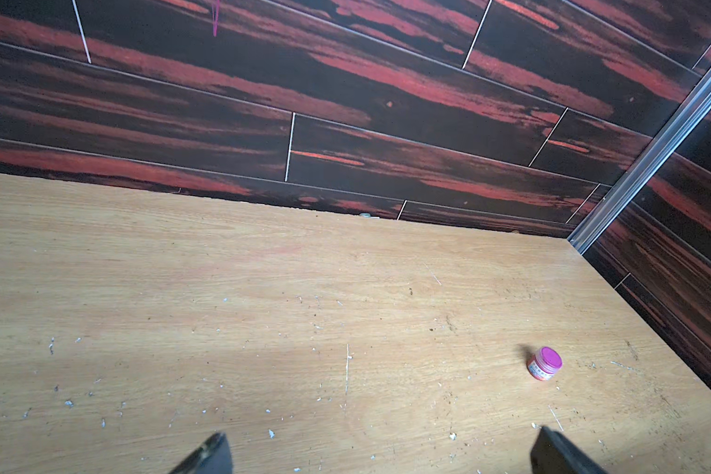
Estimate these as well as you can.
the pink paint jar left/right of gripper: right
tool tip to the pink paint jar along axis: 25.9 centimeters
